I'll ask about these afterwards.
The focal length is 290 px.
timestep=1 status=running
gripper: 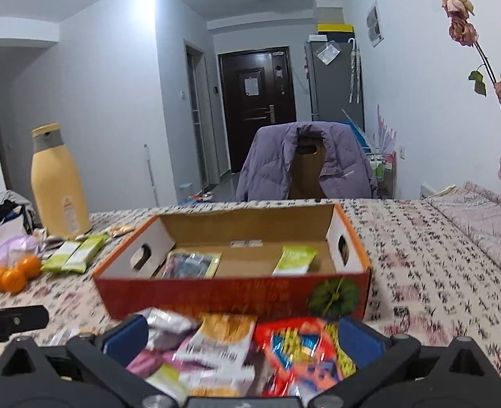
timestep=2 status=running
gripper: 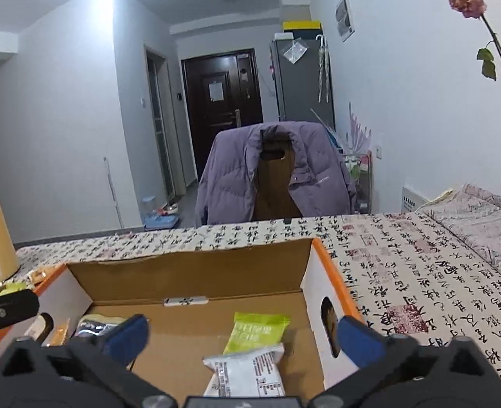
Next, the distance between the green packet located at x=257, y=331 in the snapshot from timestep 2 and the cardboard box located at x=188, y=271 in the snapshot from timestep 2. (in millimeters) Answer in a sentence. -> The distance is about 120 millimeters.
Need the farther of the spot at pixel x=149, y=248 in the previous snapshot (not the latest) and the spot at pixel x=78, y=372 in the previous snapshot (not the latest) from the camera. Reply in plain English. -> The spot at pixel x=149, y=248 in the previous snapshot (not the latest), by depth.
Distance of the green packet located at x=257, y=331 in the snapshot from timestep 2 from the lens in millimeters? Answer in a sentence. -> It's about 249 millimeters away.
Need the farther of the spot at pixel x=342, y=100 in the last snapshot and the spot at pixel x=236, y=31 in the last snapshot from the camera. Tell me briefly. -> Farther: the spot at pixel x=236, y=31 in the last snapshot
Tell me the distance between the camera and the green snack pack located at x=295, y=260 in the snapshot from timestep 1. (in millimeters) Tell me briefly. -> Approximately 406 millimeters.
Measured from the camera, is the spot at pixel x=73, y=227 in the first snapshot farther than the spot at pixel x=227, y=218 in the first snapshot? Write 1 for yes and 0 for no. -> 1
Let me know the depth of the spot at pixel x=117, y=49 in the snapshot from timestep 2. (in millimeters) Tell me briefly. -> Maybe 2357 millimeters.
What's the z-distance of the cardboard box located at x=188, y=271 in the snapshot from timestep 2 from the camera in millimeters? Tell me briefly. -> Depth: 332 millimeters.
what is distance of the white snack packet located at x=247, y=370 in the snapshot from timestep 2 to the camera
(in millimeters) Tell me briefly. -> Somewhere near 176 millimeters.
